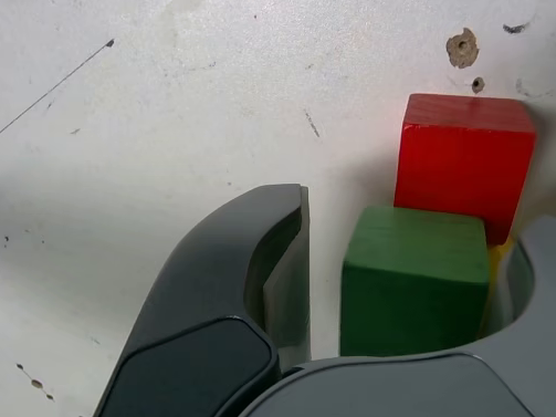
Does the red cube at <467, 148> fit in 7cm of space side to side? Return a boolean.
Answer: True
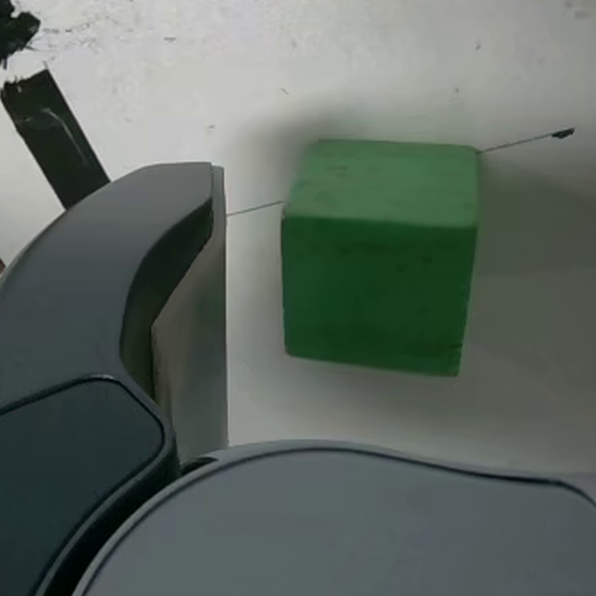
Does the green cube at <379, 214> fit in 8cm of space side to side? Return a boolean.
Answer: True
